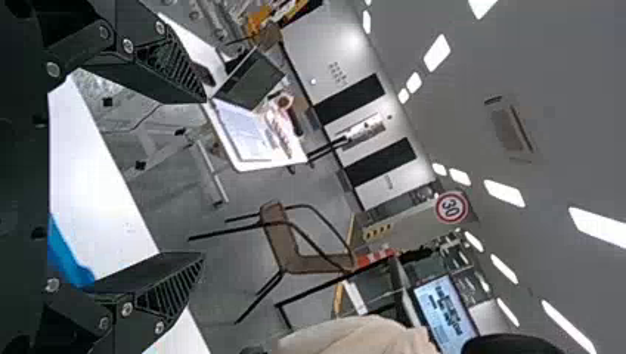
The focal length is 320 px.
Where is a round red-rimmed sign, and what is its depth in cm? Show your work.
Pixel: (452, 204)
Edges: (436, 207), (468, 207)
Size in the image = 468 - 436 = 32 px
Real size ~ 46.0 cm
Depth = focal length * real size / size in the image = 320 * 46.0 / 32 = 460.0 cm
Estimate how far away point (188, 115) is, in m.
2.498
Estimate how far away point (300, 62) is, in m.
8.692
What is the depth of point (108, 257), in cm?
39.1
